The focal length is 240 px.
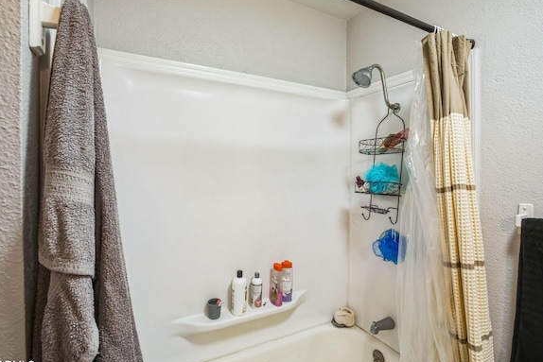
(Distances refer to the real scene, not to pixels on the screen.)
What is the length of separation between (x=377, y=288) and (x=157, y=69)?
63.6 inches

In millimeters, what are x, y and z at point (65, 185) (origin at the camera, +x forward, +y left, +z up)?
(453, 384, -9)

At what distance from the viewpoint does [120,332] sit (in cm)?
53

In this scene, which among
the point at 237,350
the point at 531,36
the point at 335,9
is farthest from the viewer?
the point at 335,9

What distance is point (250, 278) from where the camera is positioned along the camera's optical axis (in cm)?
131

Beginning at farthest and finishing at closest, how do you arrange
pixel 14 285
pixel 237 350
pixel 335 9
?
pixel 335 9 > pixel 237 350 > pixel 14 285

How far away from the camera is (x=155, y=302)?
111cm

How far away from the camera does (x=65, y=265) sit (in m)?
0.44

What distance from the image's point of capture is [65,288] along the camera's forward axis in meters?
0.44

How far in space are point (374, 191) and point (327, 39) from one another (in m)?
1.06

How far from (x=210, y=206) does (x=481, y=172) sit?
1.22 metres

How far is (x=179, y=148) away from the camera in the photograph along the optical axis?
115 cm

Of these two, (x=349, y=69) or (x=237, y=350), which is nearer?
(x=237, y=350)

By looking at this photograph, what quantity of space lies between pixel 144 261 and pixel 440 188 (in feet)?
4.13

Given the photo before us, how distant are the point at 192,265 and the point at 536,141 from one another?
148 centimetres

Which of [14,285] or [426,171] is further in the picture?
[426,171]

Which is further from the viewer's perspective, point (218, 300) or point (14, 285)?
point (218, 300)

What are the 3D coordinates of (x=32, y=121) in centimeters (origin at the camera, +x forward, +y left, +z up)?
(47, 46, 12)

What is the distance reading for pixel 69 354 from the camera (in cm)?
43

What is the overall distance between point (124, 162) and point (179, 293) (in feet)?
2.14

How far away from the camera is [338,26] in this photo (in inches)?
65.2

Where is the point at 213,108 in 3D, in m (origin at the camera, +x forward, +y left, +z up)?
(1.20, 0.29, 0.36)

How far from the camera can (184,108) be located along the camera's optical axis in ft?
3.76
